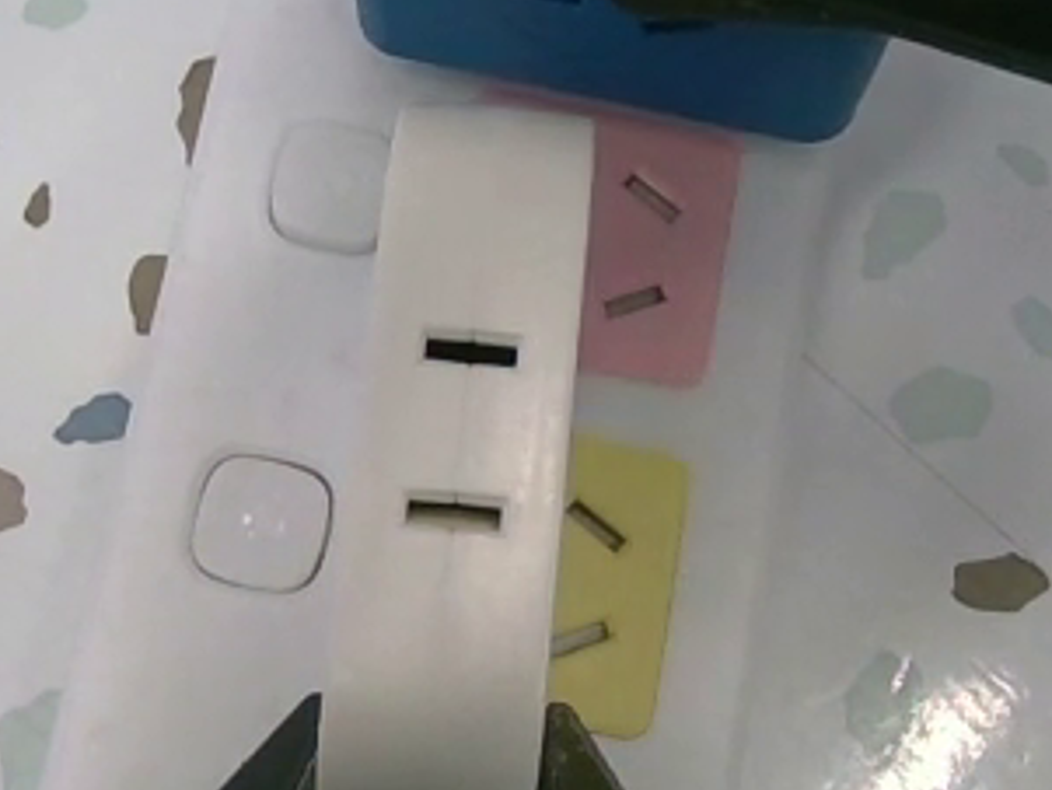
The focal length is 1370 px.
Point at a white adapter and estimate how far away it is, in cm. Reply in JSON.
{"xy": [487, 491], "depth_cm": 10.1}
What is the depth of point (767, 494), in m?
0.17
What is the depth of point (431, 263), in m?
0.11
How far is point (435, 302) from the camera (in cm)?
10.5
